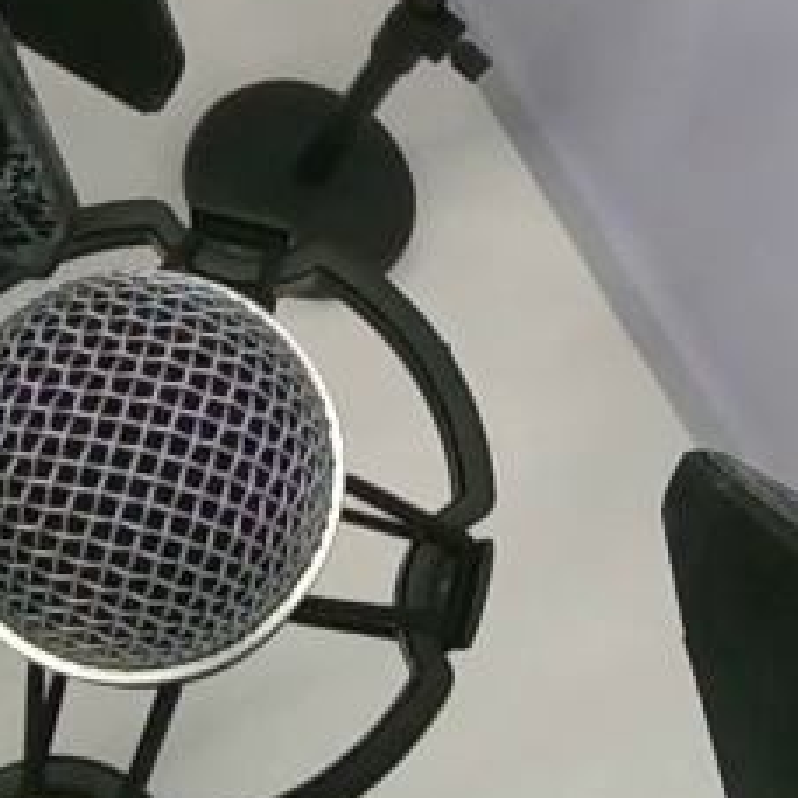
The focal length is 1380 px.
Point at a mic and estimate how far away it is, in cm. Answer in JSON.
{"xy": [138, 442], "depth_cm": 16.0}
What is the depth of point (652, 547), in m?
0.634
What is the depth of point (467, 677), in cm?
57.3
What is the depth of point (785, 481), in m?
0.683
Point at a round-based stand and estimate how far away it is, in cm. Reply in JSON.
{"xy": [239, 169], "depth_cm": 63.4}
